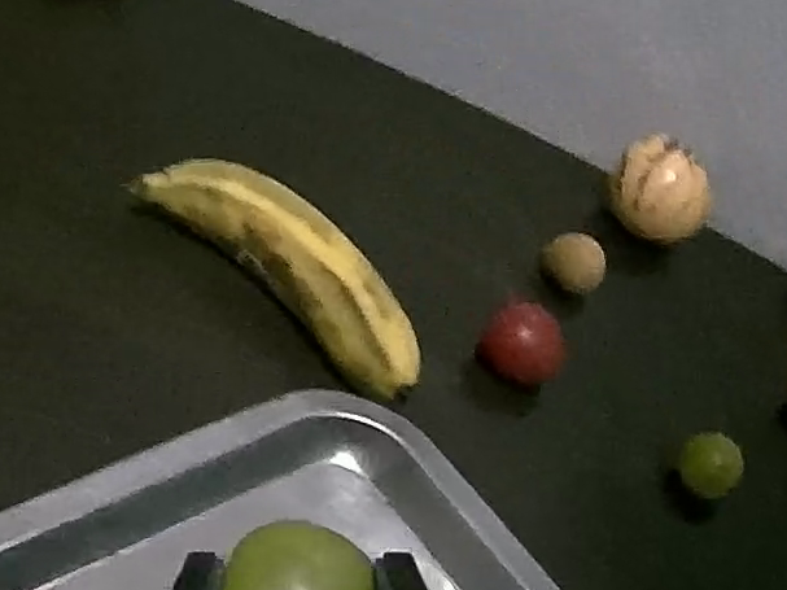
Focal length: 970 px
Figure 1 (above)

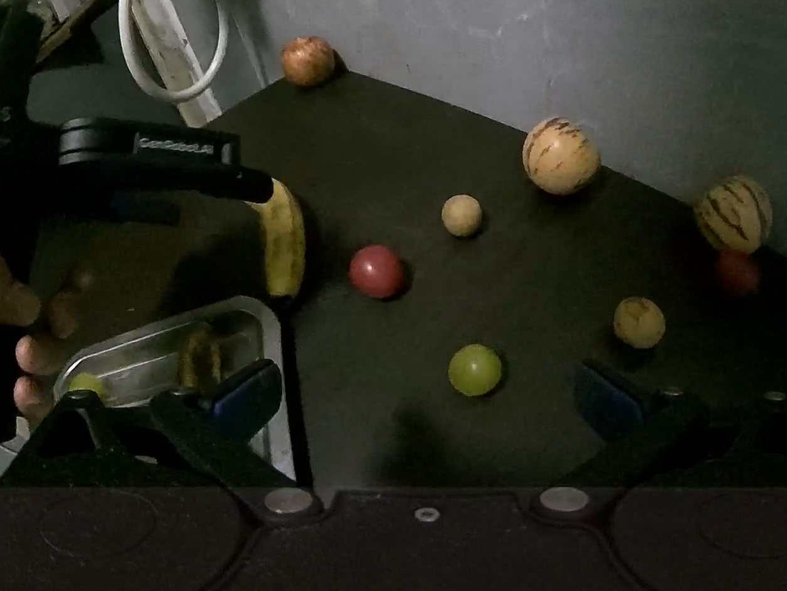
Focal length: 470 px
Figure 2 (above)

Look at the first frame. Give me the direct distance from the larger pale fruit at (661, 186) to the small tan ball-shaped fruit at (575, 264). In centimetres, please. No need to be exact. 7
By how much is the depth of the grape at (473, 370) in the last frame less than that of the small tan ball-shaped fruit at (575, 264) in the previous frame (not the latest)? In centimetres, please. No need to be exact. 18
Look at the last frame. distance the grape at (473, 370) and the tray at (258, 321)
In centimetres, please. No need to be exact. 14
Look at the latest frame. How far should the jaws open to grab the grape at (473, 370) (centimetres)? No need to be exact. 3
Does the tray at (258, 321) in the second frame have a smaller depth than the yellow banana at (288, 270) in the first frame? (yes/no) Yes.
